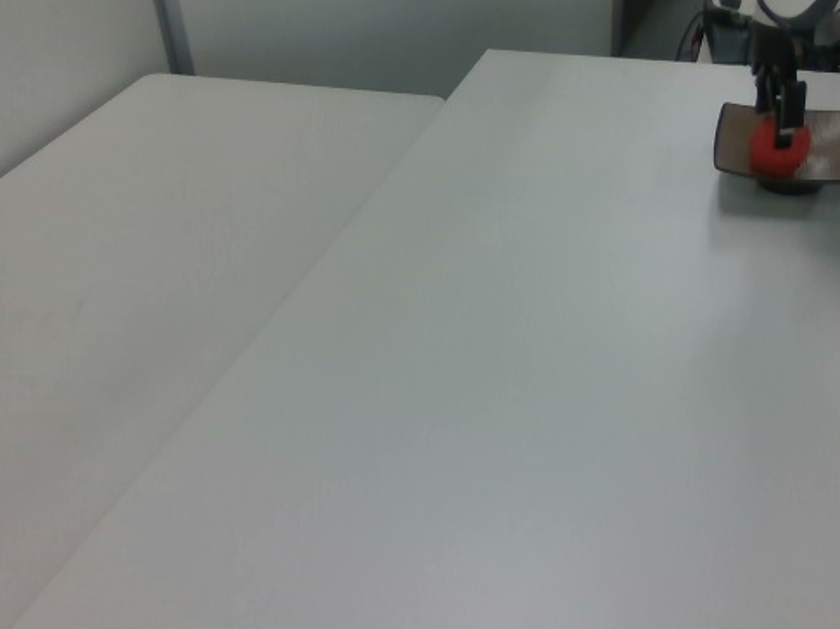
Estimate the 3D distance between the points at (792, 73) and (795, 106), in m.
0.043
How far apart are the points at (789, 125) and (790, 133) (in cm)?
3.1
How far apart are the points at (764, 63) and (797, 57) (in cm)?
3.9
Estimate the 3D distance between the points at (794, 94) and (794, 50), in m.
0.053
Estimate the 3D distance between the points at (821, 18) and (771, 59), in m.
0.182
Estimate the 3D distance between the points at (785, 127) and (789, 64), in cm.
7.7
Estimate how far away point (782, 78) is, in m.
1.335
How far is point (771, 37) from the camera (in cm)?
130.6
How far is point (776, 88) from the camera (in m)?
1.355
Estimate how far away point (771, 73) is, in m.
1.367
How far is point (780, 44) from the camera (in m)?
1.306
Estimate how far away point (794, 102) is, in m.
1.328
